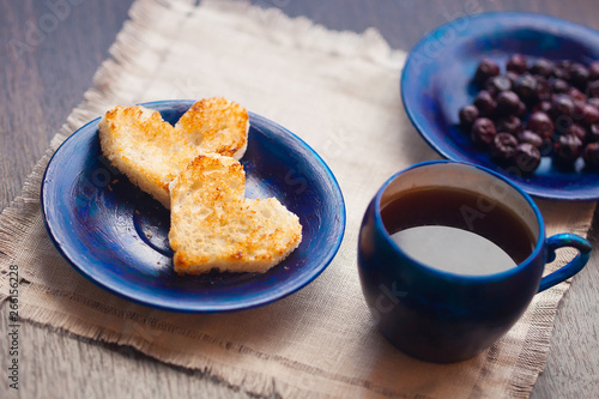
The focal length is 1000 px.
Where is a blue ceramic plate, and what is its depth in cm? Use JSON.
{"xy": [141, 223], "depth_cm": 52.3}
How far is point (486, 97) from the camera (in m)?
0.63
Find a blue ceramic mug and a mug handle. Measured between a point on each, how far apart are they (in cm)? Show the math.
Blue ceramic mug: pixel (454, 295), depth ~ 44.1 cm
Mug handle: pixel (568, 266), depth ~ 47.5 cm
Gap in the image plane ~ 6.0 cm
Depth gap = 47.5 - 44.1 = 3.4 cm
Distance = sqrt(gap in the image plane**2 + depth gap**2) = sqrt(6.0**2 + 3.4**2) = 6.9 cm
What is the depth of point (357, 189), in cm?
59.3
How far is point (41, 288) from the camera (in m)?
0.50
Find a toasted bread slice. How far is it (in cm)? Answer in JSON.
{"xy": [169, 141], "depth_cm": 55.1}
